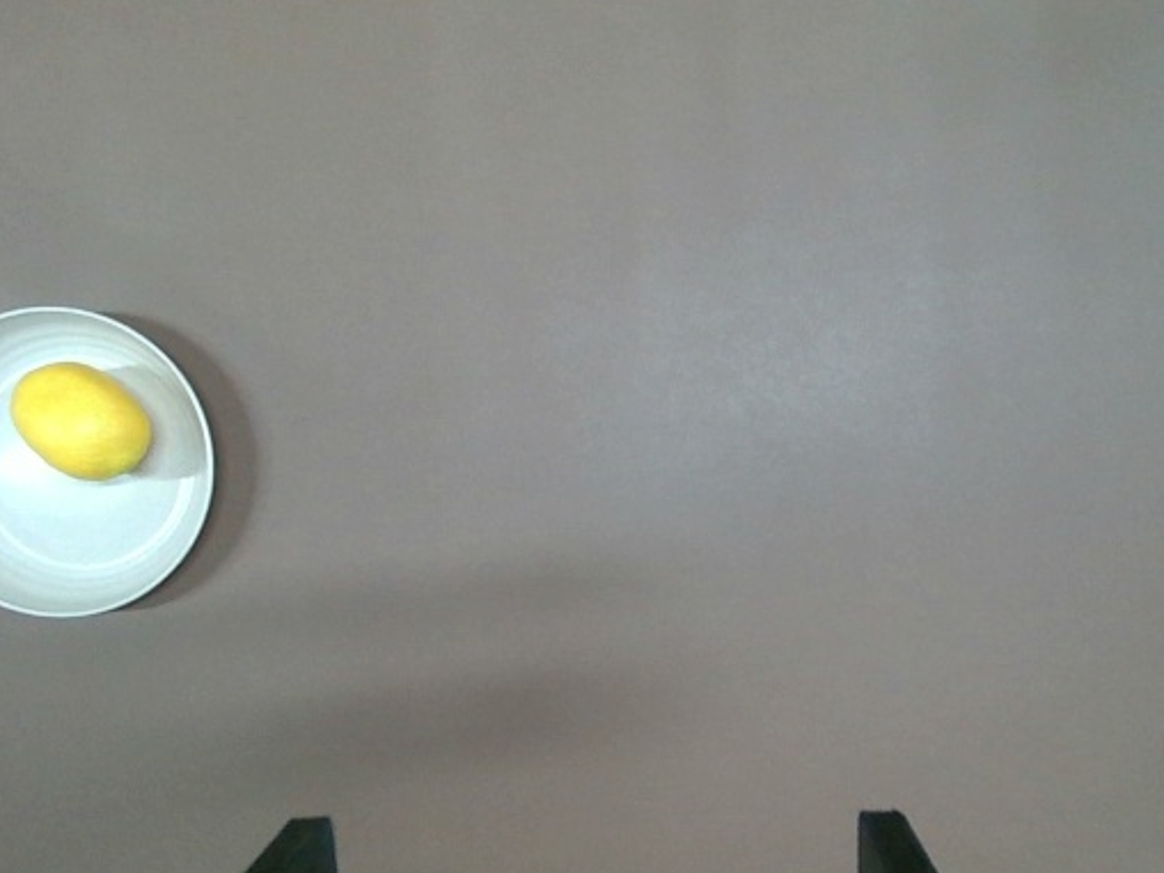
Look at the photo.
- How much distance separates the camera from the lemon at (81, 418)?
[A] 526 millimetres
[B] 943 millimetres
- [A]
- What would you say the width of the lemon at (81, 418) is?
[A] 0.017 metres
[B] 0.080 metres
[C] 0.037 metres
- [B]
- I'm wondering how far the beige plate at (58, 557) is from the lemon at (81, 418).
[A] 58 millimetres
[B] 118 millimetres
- [B]
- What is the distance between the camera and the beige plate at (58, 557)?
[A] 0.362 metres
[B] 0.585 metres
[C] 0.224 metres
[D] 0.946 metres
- [B]
